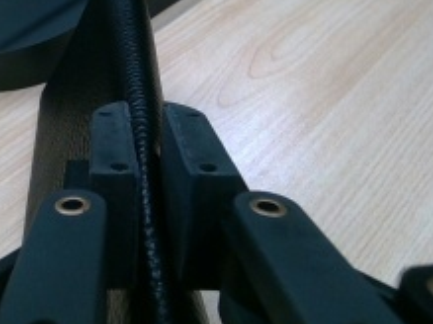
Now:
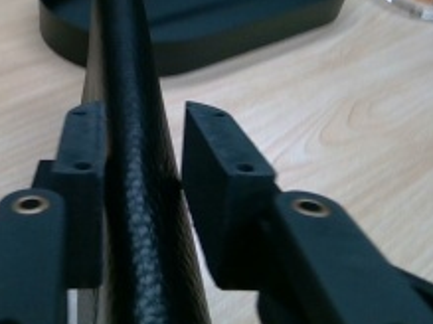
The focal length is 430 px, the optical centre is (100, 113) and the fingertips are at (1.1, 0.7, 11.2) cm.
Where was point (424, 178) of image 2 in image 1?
[328, 117]
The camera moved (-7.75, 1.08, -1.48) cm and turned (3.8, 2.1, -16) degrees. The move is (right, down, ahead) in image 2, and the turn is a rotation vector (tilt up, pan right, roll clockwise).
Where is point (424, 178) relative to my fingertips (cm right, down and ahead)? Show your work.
Same point in image 1: (328, 117)
Lens distortion: small
Without the rotation = (328, 117) rotated by (-3.8, -2.1, 16) degrees = (296, 205)
Parallax in x = 296 - 424 = -128 px
Pixels from centre = 296 - 100 = 196 px
Depth = (focal length * move right - pixels from centre * move ahead) / parallax = (430 * (-7.75) - 196 * (-1.48)) / (-128) = (-3332.5 - (-290.08)) / (-128) = -3042.42 / (-128) = 23.8 cm
Right of the camera ~ 18.1 cm
Down from the camera ~ 3.6 cm
Offset = (right, down, depth) - fingertips = (18.1, 3.6, 23.8) - (1.1, 0.7, 11.2) = (17.0, 2.9, 12.6) cm
Would the fingertips close on that exact spot? no
